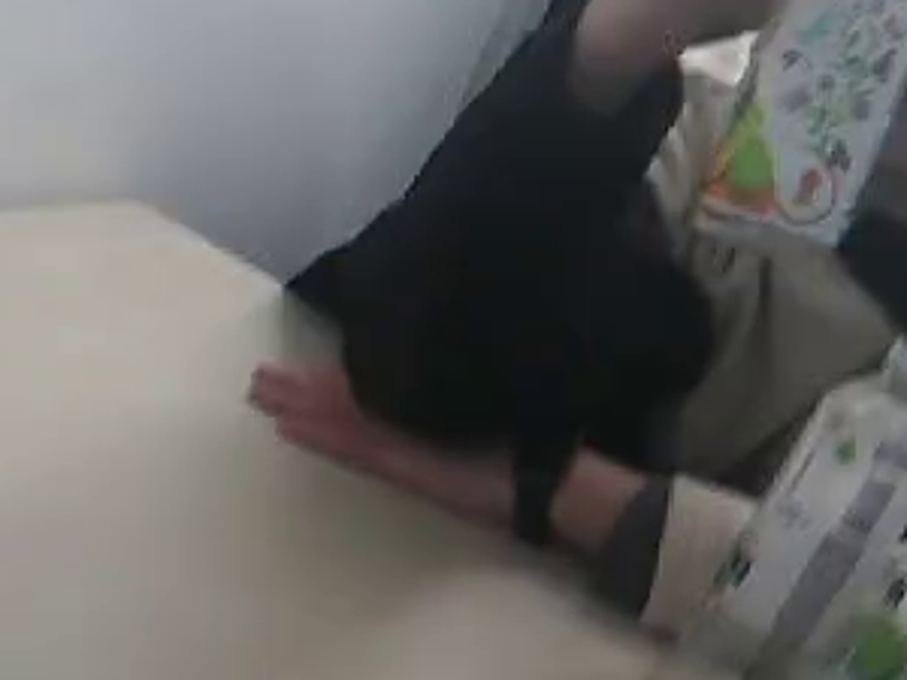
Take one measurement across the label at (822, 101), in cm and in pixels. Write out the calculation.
Physical span ~ 5.2 cm
Endpoints: (749, 70), (888, 130)
Apparent span = sqrt((888 - 749)**2 + (130 - 70)**2) = 151 px
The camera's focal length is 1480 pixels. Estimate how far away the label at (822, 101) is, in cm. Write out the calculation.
Distance from the camera = focal length * physical span / apparent span = 1480 * 5.2 / 151 = 51.0 cm
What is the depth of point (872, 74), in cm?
49.2
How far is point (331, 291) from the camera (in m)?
1.064
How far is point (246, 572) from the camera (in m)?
0.699
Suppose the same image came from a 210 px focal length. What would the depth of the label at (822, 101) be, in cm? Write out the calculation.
Distance from the camera = focal length * physical span / apparent span = 210 * 5.2 / 151 = 7.2 cm
